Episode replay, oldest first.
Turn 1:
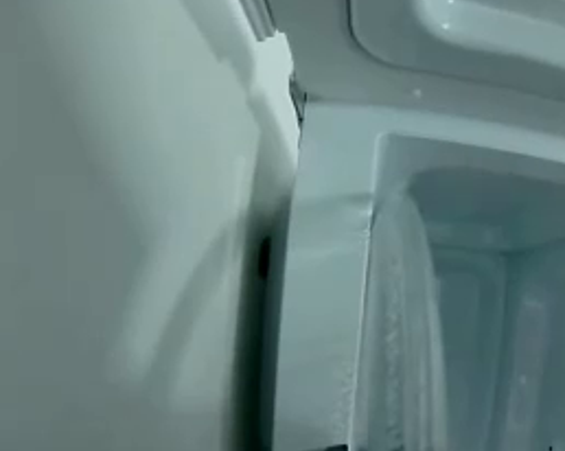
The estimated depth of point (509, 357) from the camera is 28.9 cm.
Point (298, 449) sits 9.9 cm from the camera.
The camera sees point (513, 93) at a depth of 8.6 cm.
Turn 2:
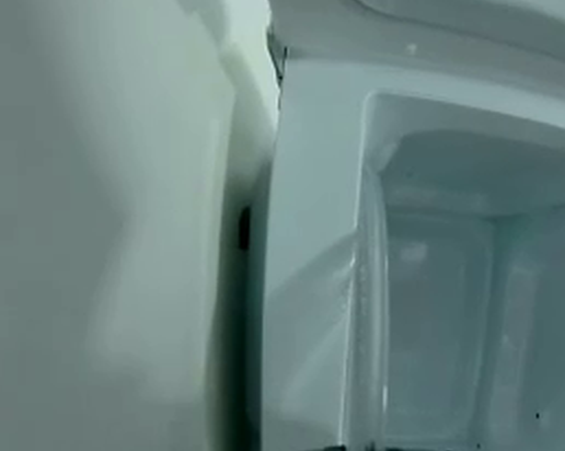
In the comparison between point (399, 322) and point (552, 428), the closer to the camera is point (552, 428).
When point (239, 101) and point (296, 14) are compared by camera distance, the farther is point (239, 101).
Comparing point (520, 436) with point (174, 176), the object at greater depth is point (520, 436).
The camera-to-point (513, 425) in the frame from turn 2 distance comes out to 24.5 cm.
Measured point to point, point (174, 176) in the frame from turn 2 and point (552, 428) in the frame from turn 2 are 33.4 cm apart.
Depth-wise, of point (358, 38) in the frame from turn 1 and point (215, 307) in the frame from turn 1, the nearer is point (358, 38) in the frame from turn 1.
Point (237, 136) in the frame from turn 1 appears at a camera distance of 11.9 cm.
